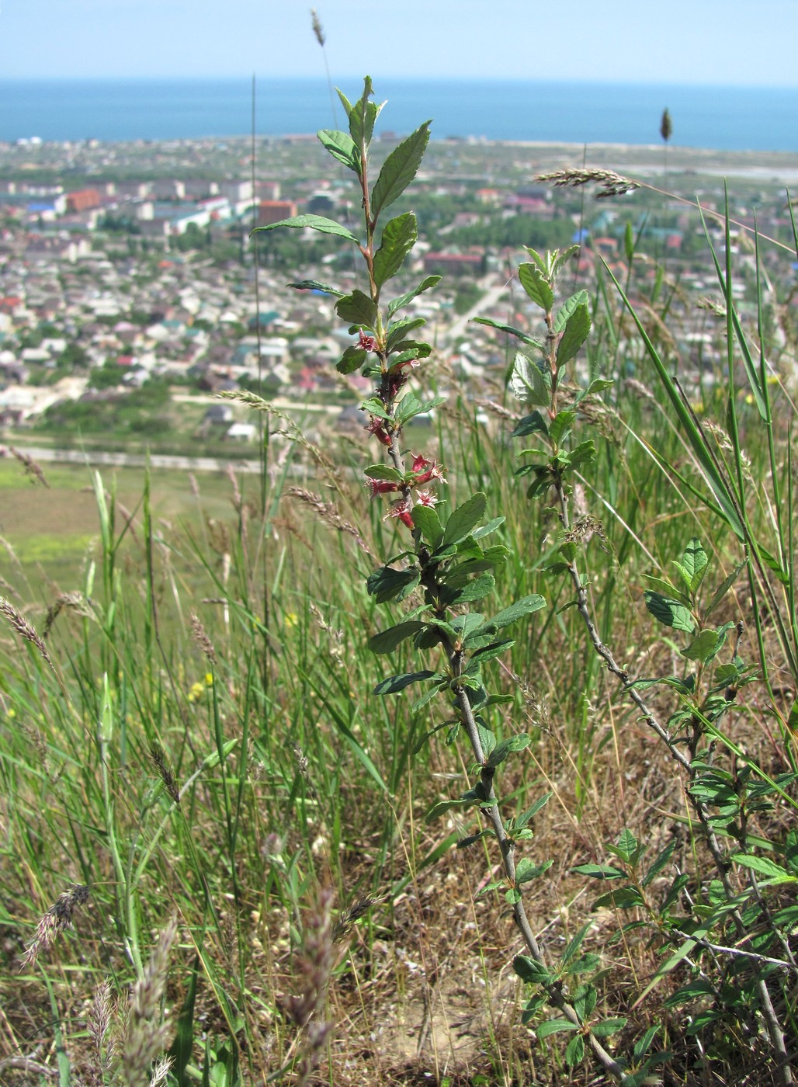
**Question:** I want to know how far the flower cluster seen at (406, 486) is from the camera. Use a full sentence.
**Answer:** The flower cluster seen at (406, 486) appears at a camera distance of 35.5 centimeters.

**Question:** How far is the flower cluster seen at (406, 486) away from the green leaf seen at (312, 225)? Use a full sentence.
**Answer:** The straight-line distance between the flower cluster seen at (406, 486) and the green leaf seen at (312, 225) is 8.9 centimeters.

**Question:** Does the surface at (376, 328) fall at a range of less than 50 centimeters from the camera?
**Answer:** Yes

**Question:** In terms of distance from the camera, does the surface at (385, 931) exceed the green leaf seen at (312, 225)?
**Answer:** Yes

